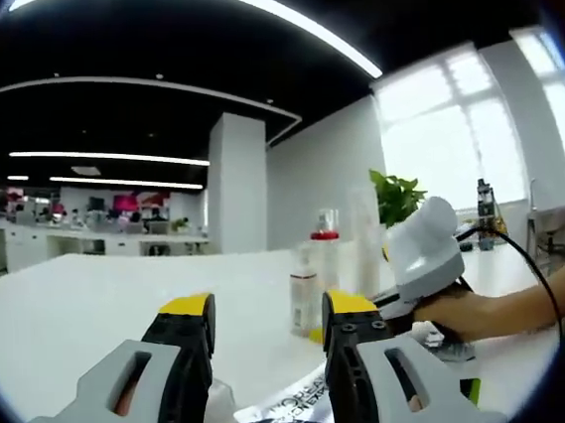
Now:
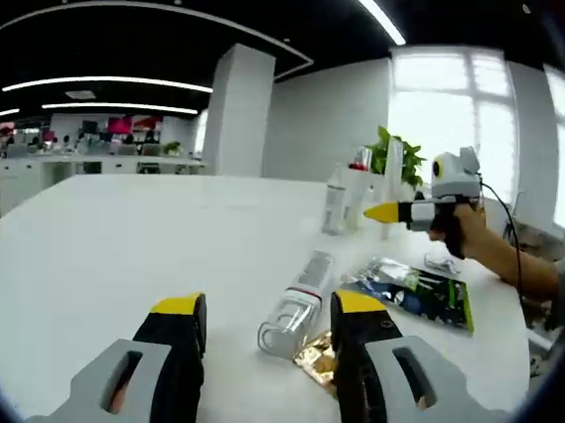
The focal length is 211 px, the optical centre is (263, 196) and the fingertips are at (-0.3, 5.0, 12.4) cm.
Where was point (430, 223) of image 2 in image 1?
[405, 313]
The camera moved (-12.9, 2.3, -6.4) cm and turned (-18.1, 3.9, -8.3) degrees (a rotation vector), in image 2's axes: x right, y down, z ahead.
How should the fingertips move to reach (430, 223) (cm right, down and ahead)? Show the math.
In image 1: (405, 313)
Lens distortion: too large to triangulate
Depth ≈ 20.2 cm
Right of the camera ≈ 21.0 cm
Down from the camera ≈ 3.4 cm
From the fingertips = (right, down, depth) − fingertips = (21.0, 3.4, 20.2) − (-0.3, 5.0, 12.4) = (21.3, -1.6, 7.8) cm
Between the fingers? no
